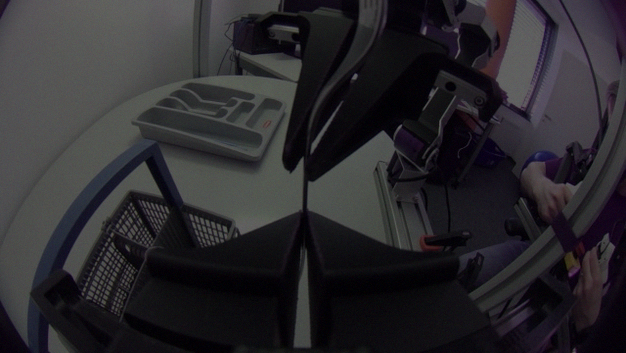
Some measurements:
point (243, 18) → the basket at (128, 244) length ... 138.9 cm
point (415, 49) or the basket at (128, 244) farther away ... the basket at (128, 244)
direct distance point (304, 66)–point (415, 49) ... 5.0 cm
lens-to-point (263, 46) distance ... 124.3 cm
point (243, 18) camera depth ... 115.0 cm
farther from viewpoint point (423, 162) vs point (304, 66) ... point (423, 162)
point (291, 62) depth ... 118.0 cm
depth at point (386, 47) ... 8.3 cm
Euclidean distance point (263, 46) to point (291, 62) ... 24.1 cm
